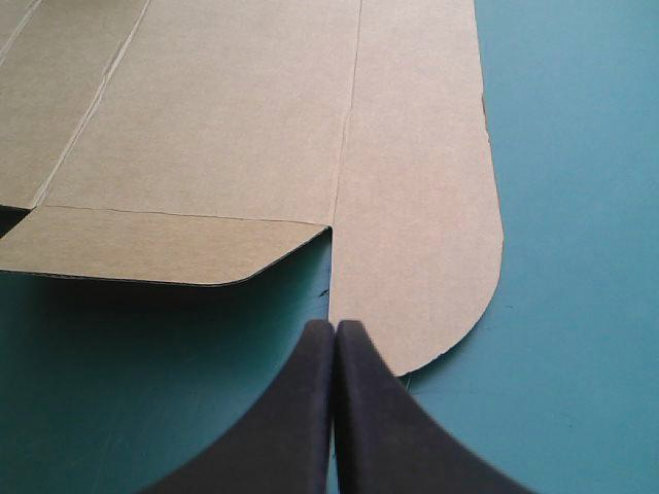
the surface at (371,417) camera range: 78mm.
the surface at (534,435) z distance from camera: 232mm.
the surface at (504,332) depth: 260mm.
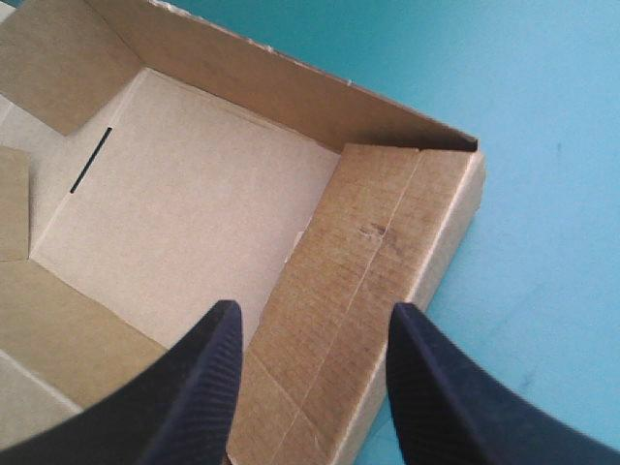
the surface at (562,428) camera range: 70mm.
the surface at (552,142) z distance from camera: 309mm.
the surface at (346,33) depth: 357mm.
